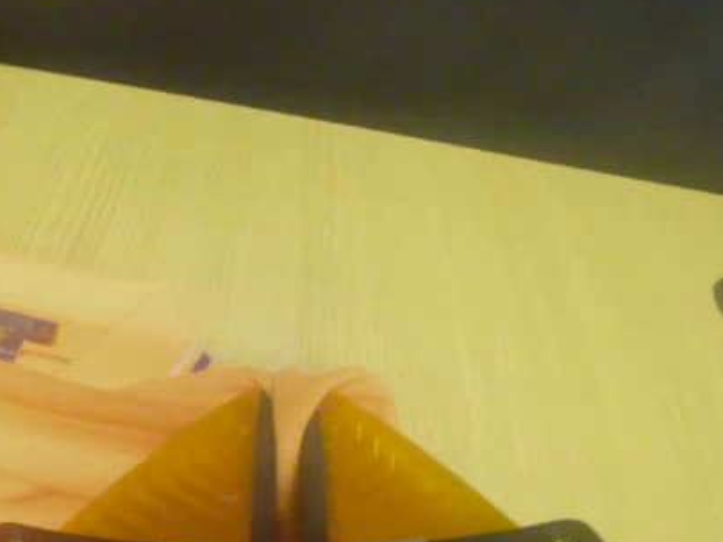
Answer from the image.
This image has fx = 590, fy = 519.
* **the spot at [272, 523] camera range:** 95 mm
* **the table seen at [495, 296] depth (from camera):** 291 mm
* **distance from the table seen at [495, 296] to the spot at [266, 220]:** 125 mm
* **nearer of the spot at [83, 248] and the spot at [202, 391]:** The spot at [202, 391]
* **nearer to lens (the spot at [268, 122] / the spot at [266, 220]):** The spot at [266, 220]
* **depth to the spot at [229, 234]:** 270 mm
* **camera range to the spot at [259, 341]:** 237 mm
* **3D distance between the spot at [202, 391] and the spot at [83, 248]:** 100 mm
